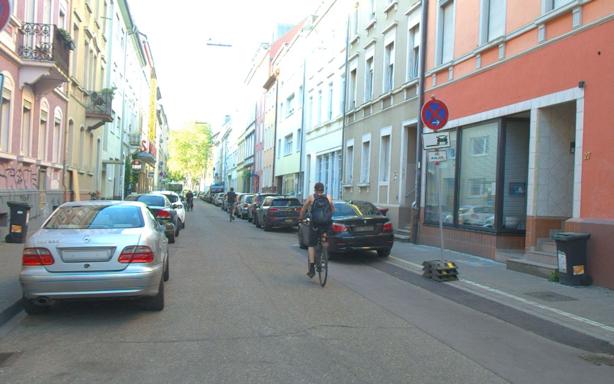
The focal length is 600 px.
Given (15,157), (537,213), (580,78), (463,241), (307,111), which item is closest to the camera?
(580,78)

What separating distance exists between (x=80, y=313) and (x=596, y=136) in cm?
951

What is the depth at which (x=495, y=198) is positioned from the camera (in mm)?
15155

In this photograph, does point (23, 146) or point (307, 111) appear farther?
point (307, 111)

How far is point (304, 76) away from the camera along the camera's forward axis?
3873 cm

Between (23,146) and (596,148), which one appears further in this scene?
(23,146)

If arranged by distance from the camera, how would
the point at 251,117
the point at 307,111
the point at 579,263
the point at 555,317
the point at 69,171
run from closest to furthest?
the point at 555,317
the point at 579,263
the point at 69,171
the point at 307,111
the point at 251,117

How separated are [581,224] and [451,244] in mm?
5778

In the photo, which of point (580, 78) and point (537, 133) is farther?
point (537, 133)

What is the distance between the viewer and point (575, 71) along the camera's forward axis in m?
12.2

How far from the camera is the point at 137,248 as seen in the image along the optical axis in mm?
7007

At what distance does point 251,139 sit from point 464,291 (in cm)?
6092

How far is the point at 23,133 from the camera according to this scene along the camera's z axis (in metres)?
16.5

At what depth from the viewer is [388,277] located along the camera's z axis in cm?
1290

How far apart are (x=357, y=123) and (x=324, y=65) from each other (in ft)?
26.8

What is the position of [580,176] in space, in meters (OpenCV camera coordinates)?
(5.33, -0.29, 11.89)

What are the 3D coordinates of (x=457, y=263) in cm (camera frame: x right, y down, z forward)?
(354, 160, 1434)

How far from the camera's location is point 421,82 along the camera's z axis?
19.7m

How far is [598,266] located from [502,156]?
14.3 ft

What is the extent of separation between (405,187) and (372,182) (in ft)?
11.6

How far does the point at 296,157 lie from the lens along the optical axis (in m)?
40.7

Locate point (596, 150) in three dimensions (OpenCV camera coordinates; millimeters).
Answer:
(5440, -741, 11461)

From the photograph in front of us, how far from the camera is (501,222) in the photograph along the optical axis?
1495cm
